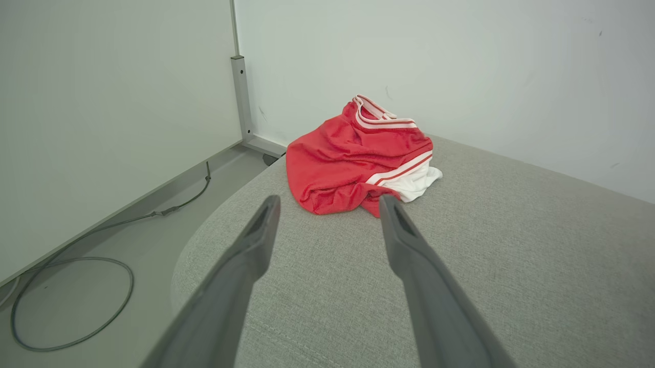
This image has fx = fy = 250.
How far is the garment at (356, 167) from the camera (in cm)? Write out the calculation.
Actual size: about 19.6 cm
Opposite edges: (303, 207), (416, 125)
Size in the image = sqrt((416 - 303)^2 + (207 - 125)^2) = 140 px
Depth = focal length * actual size / size in the image = 250 * 19.6 / 140 = 35.0 cm
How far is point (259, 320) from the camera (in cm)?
23.6
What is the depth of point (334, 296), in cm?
24.9
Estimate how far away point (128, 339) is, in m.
0.483
